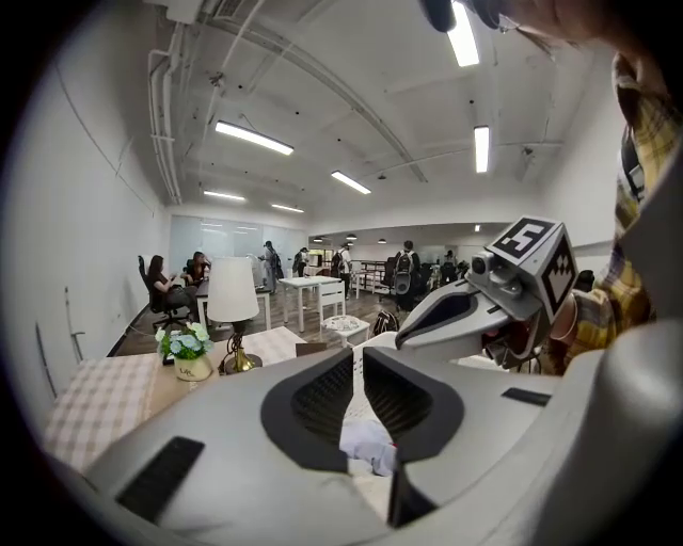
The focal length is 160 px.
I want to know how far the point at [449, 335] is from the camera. 12.3 centimetres
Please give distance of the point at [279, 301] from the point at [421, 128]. 433.9 centimetres
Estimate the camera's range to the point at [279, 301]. 352.2 centimetres
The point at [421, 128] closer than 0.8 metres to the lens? no
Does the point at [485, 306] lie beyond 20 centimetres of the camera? no
